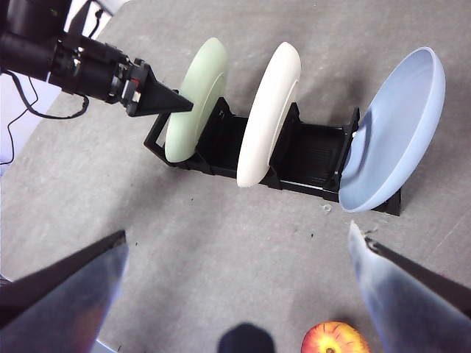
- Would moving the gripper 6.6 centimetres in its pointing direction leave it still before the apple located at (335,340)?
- Yes.
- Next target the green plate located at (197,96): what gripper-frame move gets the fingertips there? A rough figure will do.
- Left by 6 centimetres, up by 1 centimetre, forward by 34 centimetres.
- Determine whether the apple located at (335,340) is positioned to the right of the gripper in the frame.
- Yes.
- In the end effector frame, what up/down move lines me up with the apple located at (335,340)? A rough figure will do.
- Down by 21 centimetres.
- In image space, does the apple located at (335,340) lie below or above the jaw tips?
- In the picture, the apple located at (335,340) is below the jaw tips.
